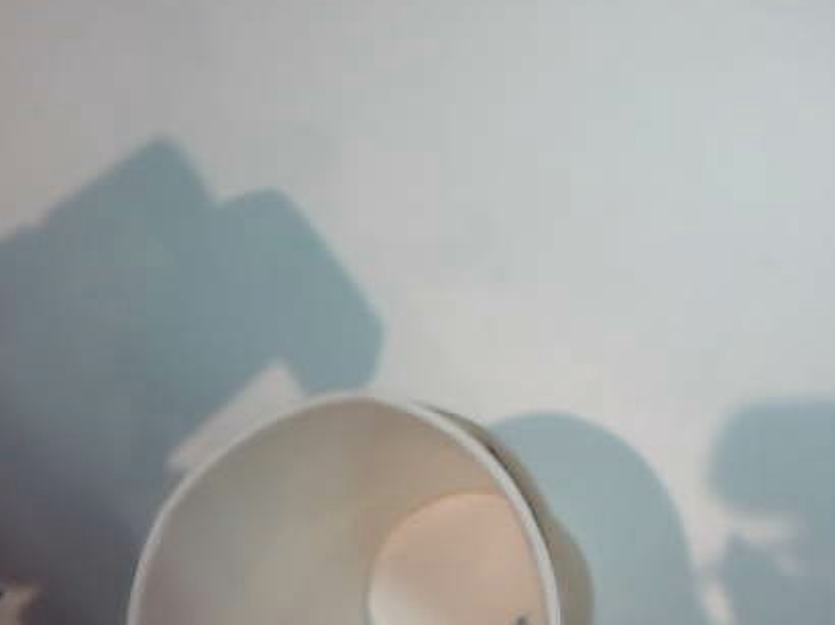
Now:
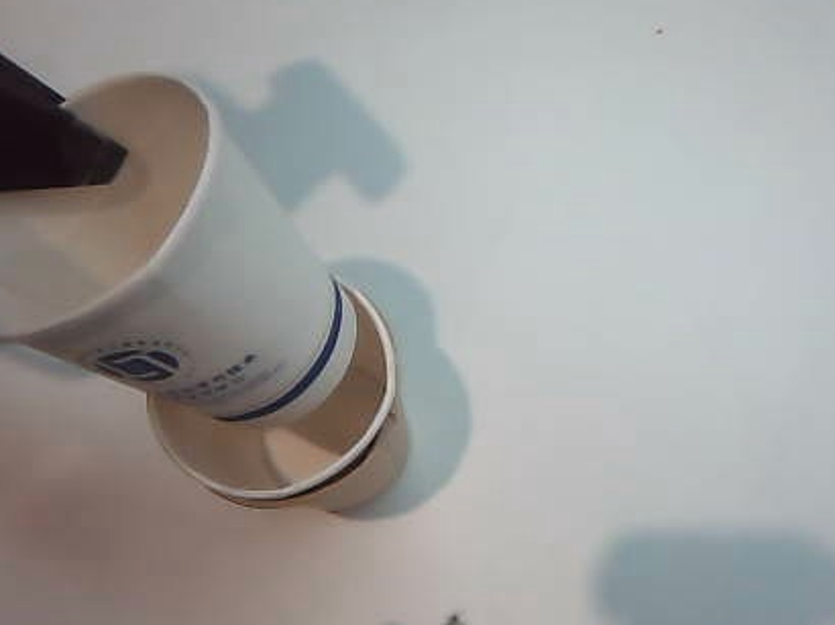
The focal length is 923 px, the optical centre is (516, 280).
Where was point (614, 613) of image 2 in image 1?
out of view
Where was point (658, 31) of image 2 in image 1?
out of view
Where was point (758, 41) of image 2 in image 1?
out of view
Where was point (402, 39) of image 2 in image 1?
out of view
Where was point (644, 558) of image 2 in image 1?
out of view
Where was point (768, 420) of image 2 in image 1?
out of view
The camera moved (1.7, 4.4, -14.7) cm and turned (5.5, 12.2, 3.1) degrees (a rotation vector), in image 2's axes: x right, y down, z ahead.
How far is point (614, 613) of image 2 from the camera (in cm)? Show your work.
Same point in image 1: out of view, so can't triangulate
Depth by eye ≈ 35.3 cm
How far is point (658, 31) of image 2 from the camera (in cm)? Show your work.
Same point in image 1: out of view, so can't triangulate
Depth by eye ≈ 44.7 cm
